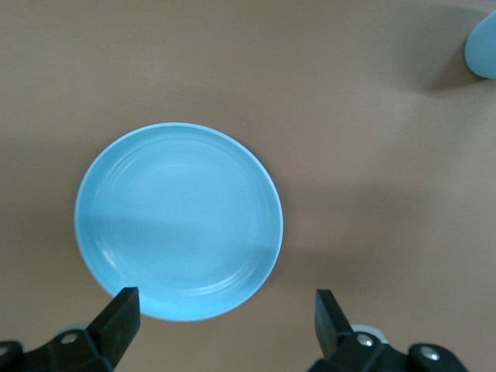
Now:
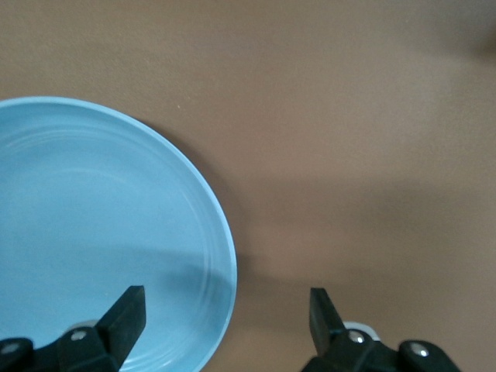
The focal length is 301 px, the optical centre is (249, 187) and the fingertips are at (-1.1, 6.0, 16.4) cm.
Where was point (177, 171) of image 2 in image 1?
[245, 165]
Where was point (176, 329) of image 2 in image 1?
[233, 274]
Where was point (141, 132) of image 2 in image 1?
[223, 140]
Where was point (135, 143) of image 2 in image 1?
[218, 147]
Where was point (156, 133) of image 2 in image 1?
[234, 140]
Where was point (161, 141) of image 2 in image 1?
[237, 145]
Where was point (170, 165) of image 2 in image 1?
[241, 161]
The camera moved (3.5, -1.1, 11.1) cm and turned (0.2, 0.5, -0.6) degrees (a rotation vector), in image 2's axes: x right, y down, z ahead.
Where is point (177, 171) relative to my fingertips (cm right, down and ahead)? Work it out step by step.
Match in image 1: (245, 165)
Lens distortion: small
Corrected for the turn = (245, 165) rotated by (-0.2, -0.5, 0.6) degrees = (243, 166)
Shift in x = 243 - 177 = 66 px
Pixels from centre = 243 - 249 = -6 px
Depth = (focal length × move right - pixels from centre × move ahead) / shift = (301 × 3.5 - (-6) × 11.1) / 66 = (1053.5 - (-66.6)) / 66 = 1120.1 / 66 = 17.0 cm
Right of the camera = (x - centre x) × depth / focal length = (177 - 249) × 17.0 / 301 = -4.1 cm
Down from the camera = (y - centre y) × depth / focal length = (171 - 187) × 17.0 / 301 = -0.9 cm
From the fingertips = (right, down, depth) - fingertips = (-4.1, -0.9, 17.0) - (-1.1, 6.0, 16.4) = (-3.0, -6.9, 0.6) cm
Between the fingers? no
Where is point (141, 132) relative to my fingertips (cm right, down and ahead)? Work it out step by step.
Match in image 1: (223, 140)
Lens distortion: small
Corrected for the turn = (223, 140) rotated by (-0.2, -0.5, 0.6) degrees = (221, 141)
Shift in x = 221 - 141 = 80 px
Pixels from centre = 221 - 249 = -28 px
Depth = (focal length × move right - pixels from centre × move ahead) / shift = (301 × 3.5 - (-28) × 11.1) / 80 = (1053.5 - (-310.8)) / 80 = 1364.3 / 80 = 17.1 cm
Right of the camera = (x - centre x) × depth / focal length = (141 - 249) × 17.1 / 301 = -6.1 cm
Down from the camera = (y - centre y) × depth / focal length = (132 - 187) × 17.1 / 301 = -3.1 cm
From the fingertips = (right, down, depth) - fingertips = (-6.1, -3.1, 17.1) - (-1.1, 6.0, 16.4) = (-5.0, -9.1, 0.7) cm
Between the fingers? no
